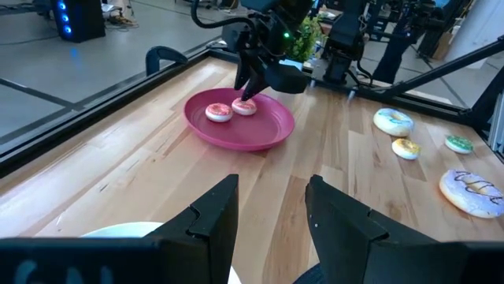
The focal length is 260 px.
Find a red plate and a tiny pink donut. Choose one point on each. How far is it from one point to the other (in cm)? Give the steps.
Red plate: pixel (254, 132), depth: about 45.7 cm
Tiny pink donut: pixel (244, 107), depth: about 49.7 cm
Gap across the image: about 5.5 cm
Depth gap = 49.7 - 45.7 = 4.0 cm
Distance = sqrt(gap across the image^2 + depth gap^2) = sqrt(5.5^2 + 4.0^2) = 6.8 cm
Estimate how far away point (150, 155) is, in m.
0.37
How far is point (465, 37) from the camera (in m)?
3.69
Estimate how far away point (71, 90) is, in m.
2.25
